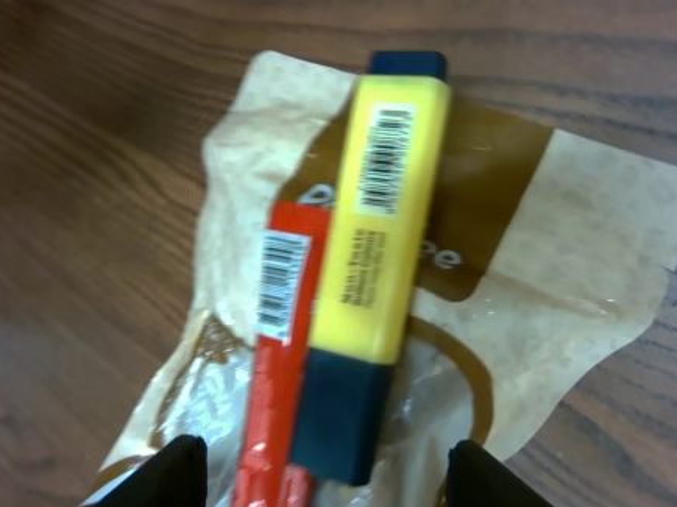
Measured from the fingertips, the packet at (562, 217) is 9.7 centimetres away.
